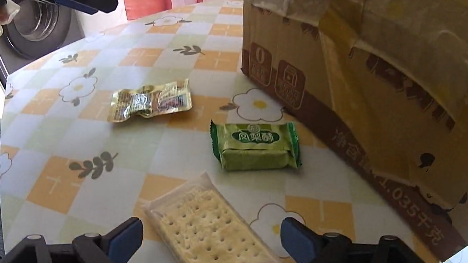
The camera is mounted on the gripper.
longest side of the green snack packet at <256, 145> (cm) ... 7.3
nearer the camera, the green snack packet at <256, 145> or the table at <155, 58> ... green snack packet
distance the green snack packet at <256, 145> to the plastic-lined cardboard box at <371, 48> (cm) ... 11.4
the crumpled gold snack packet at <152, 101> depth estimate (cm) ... 26.8
